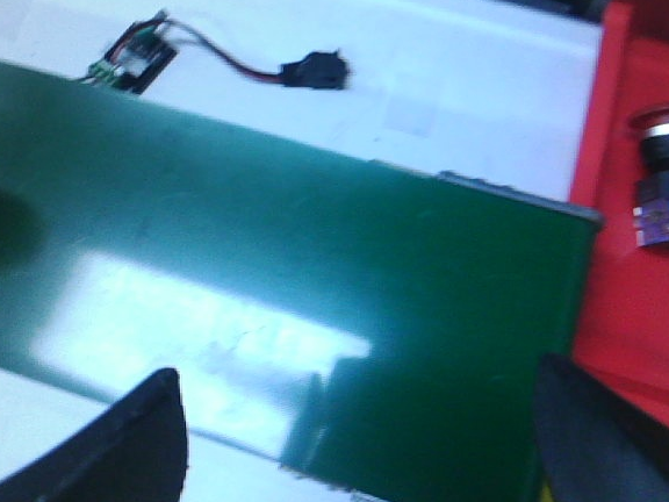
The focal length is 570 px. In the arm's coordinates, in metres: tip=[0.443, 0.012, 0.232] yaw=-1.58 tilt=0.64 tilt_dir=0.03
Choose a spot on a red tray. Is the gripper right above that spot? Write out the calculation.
Red tray: at (652, 338)
Spot straight below the gripper: (376, 411)
Error right in the image ≈ 0.151 m
Error up in the image ≈ 0.037 m
Image right, in the arm's axes = (cos(yaw), sin(yaw)) = (cos(-1.58), sin(-1.58)) = (-0.009, -1.000)
Image up, in the arm's axes = (-sin(yaw), cos(yaw)) = (1.000, -0.009)
Move = error right · image right + error up · image up = 0.151 · (-0.009, -1.000) + 0.037 · (1.000, -0.009) = (0.036, -0.151) m
Goal = tip + move = (0.443, 0.012) + (0.036, -0.151) = (0.479, -0.139) m
Distance to move = √(0.036² + (-0.151)²) = 0.155 m
Lined up (within 0.02 m)? 0.155 ≥ 0.02, so no
